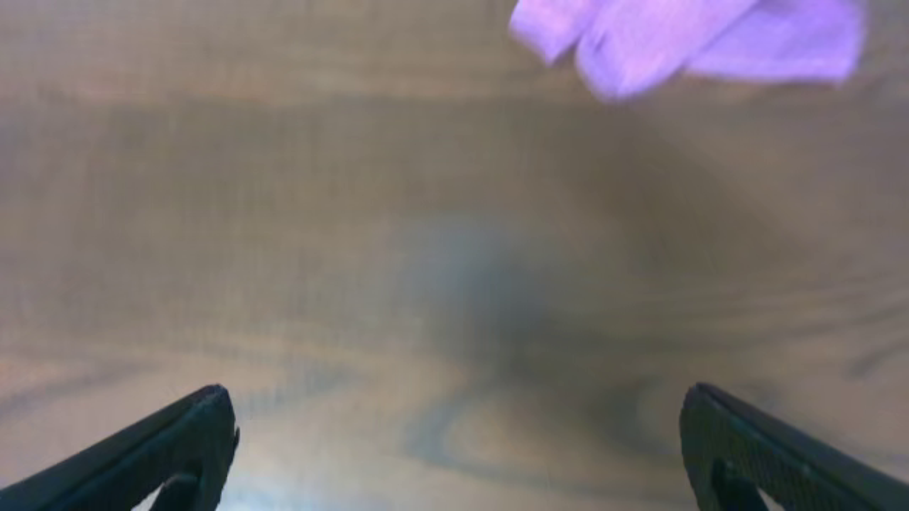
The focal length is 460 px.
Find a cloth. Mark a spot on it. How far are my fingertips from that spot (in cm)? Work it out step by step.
Where the fingertips would meet: at (449, 422), depth: about 9.5 cm
Cloth: at (740, 40), depth: about 30.9 cm
Ahead = object depth - fingertip depth = 30.9 - 9.5 = 21.4 cm
Right of the fingertips: about 19.7 cm
Down from the fingertips: about -17.9 cm
Distance = sqrt(ahead^2 + right^2 + down^2) = sqrt(21.4^2 + 19.7^2 + (-17.9)^2) = 34.2 cm
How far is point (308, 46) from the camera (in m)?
0.323
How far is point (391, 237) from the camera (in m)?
0.266
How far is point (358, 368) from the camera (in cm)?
23.9
